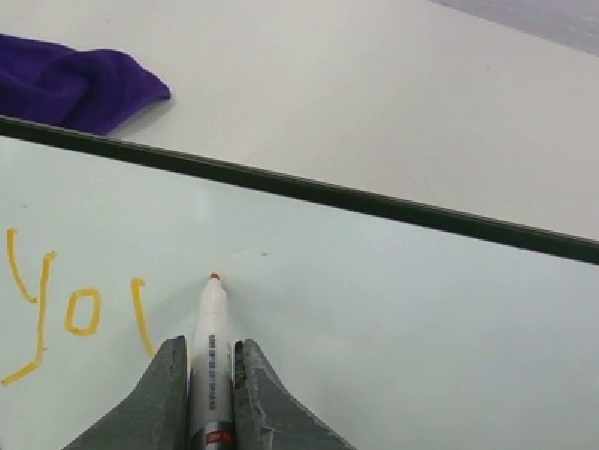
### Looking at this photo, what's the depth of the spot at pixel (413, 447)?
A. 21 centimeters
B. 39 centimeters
A.

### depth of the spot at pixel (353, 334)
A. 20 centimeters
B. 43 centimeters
A.

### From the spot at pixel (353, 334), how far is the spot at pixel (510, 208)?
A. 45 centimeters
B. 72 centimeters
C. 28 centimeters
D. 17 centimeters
C.

